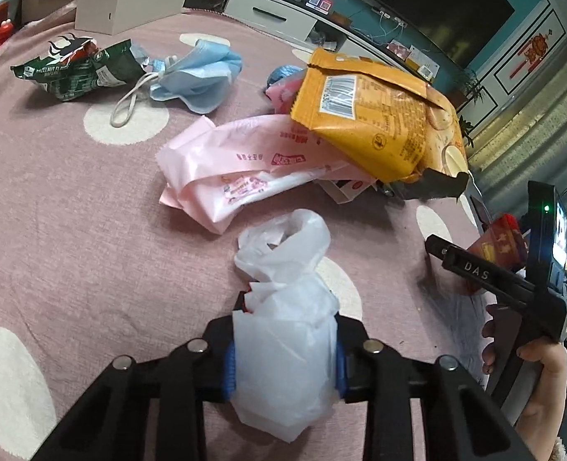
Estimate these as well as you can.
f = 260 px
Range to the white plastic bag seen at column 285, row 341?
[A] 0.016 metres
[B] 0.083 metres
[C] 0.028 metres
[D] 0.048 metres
B
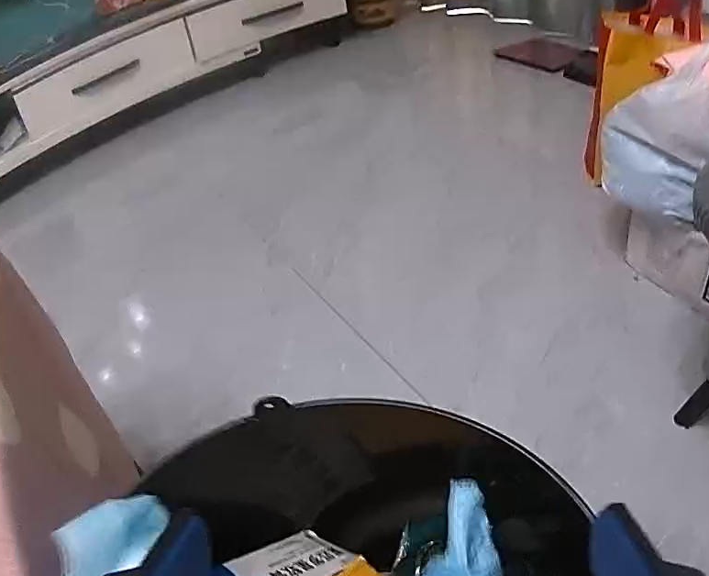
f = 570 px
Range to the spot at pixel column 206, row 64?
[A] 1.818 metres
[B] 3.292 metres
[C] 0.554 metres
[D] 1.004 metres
A
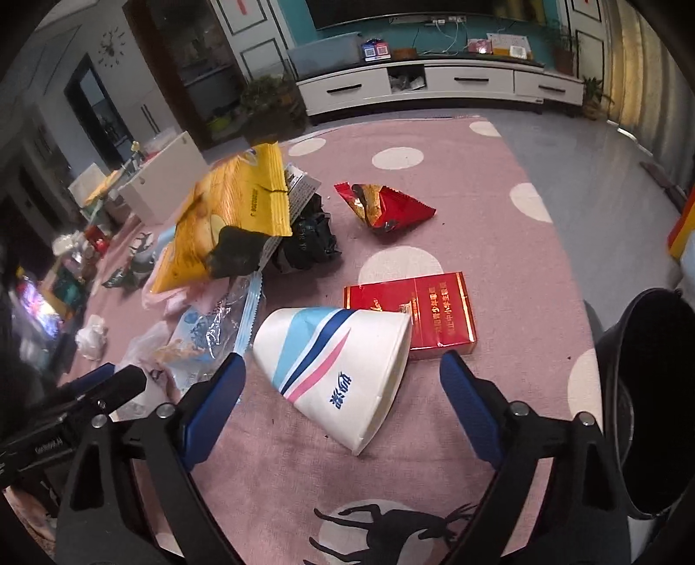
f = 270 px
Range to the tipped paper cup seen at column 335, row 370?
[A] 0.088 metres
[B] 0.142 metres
B
